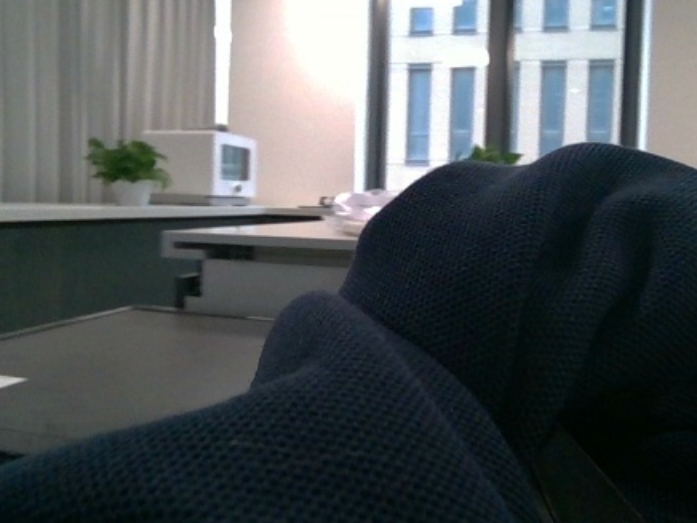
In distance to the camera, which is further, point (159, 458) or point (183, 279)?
point (183, 279)

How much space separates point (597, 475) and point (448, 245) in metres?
0.033

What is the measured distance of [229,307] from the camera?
99.6 cm

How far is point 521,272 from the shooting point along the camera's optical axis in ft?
0.263

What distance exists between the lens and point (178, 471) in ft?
0.202

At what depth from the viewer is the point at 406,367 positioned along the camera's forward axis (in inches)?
2.83

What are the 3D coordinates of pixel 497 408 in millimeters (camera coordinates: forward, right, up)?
(75, 18, -17)

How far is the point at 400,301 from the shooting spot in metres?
0.083

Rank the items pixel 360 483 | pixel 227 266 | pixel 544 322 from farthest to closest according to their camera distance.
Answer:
pixel 227 266 → pixel 544 322 → pixel 360 483

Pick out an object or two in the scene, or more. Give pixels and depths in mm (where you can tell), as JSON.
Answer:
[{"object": "grey countertop", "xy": [90, 370]}, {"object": "clothes", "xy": [520, 400], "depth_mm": 77}]

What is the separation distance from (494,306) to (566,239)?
0.054 feet

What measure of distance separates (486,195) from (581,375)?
1.09 inches

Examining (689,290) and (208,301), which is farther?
(208,301)

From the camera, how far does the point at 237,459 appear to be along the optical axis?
62 millimetres

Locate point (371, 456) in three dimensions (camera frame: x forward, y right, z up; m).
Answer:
(0.061, 0.002, -0.018)

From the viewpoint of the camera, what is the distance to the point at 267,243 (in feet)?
3.221

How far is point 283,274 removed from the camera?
3.196 feet

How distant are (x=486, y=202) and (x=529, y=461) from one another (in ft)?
0.115
